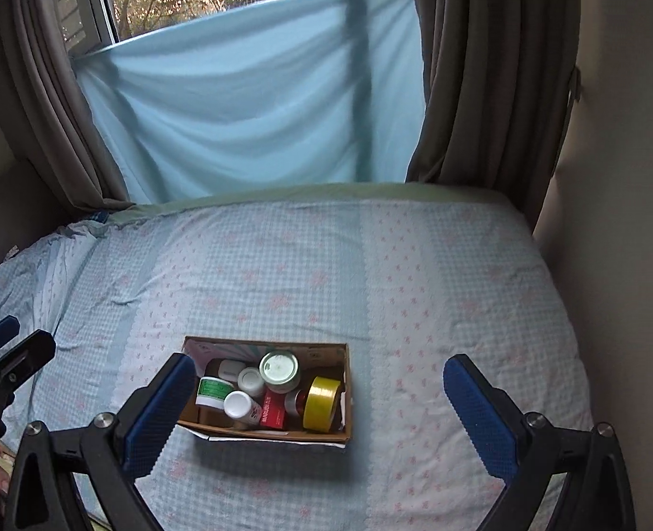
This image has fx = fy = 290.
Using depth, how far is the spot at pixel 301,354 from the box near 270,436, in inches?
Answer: About 6.3in, straight-line.
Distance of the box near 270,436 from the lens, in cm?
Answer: It's about 38.8cm away.
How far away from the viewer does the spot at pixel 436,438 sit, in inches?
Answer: About 17.2in from the camera.
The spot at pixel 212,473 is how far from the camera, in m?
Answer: That's 0.415m.
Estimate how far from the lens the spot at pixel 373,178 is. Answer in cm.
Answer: Estimated at 112.6cm.
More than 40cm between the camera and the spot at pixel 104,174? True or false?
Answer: true
